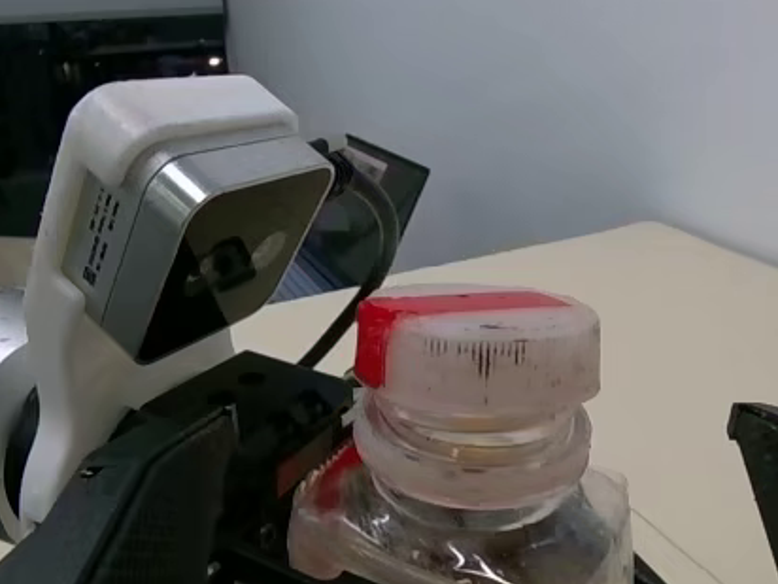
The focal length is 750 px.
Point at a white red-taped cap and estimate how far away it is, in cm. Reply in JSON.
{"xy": [442, 348], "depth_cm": 10.9}
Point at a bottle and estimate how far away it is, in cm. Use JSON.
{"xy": [463, 499], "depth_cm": 11.5}
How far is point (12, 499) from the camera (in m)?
0.169
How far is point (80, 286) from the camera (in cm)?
12.7
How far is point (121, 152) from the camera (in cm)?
11.2
